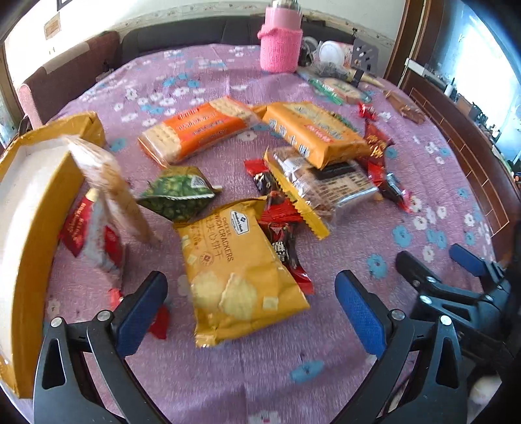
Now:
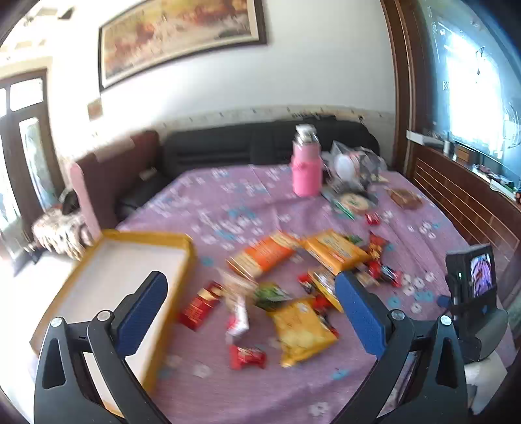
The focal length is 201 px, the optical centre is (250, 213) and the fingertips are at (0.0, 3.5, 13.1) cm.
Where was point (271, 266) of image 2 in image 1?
[199, 142]
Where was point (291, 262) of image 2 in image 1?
[237, 140]
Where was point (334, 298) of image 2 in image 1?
[310, 209]
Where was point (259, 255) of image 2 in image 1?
[183, 126]
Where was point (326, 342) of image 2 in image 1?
[284, 312]
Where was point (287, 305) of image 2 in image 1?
[210, 211]
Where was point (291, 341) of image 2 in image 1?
[207, 298]
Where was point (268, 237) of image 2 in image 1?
[207, 104]
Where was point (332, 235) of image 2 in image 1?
[310, 106]
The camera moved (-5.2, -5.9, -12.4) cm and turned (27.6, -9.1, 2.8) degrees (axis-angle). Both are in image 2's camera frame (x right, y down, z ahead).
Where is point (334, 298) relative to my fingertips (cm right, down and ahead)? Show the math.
Same point in image 1: (310, 209)
Lens distortion: too large to triangulate
Depth by eye ≈ 23.0 cm
Right of the camera ≈ 11.0 cm
Down from the camera ≈ 11.0 cm
Offset = (right, down, depth) − fingertips = (11.0, 11.0, 23.0) − (0.0, 3.5, 13.1) = (11.0, 7.5, 9.9) cm
Between the fingers? no
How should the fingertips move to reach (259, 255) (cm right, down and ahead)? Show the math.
Same point in image 1: (183, 126)
Lens distortion: too large to triangulate
Depth by eye ≈ 33.2 cm
Right of the camera = (x − centre x) × depth / focal length = (259 − 250) × 33.2 / 201 = 1.5 cm
Down from the camera = (y − centre y) × depth / focal length = (255 − 213) × 33.2 / 201 = 6.9 cm
Offset = (right, down, depth) − fingertips = (1.5, 6.9, 33.2) − (0.0, 3.5, 13.1) = (1.5, 3.4, 20.1) cm
Between the fingers? no
